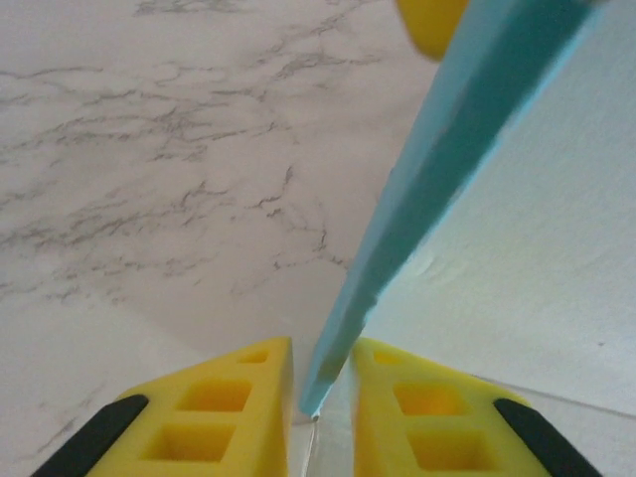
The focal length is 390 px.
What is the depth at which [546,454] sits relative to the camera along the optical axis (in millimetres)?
51

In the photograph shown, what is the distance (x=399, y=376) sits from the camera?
7.2cm

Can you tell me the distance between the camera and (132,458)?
50mm

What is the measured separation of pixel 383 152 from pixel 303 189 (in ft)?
0.156

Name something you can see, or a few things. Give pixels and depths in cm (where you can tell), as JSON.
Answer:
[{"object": "worktop", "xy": [149, 149], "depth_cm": 17.4}, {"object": "paper box", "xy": [437, 169]}]

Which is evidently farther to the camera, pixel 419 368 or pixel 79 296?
pixel 79 296

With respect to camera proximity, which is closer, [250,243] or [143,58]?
[250,243]

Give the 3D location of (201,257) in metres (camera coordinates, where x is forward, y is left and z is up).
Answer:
(0.152, 0.045, -0.008)

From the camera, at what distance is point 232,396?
0.071m

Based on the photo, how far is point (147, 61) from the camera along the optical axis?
0.201 m

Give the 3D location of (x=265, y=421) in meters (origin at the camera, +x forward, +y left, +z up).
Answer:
(0.060, 0.008, -0.029)

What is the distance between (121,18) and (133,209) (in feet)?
0.422

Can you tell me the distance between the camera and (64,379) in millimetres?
124

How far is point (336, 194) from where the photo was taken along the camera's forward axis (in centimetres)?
17.6

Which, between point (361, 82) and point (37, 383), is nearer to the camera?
point (37, 383)

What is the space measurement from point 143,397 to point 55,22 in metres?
0.228

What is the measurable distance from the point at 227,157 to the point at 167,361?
0.300 feet

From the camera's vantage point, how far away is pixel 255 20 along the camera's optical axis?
231 mm
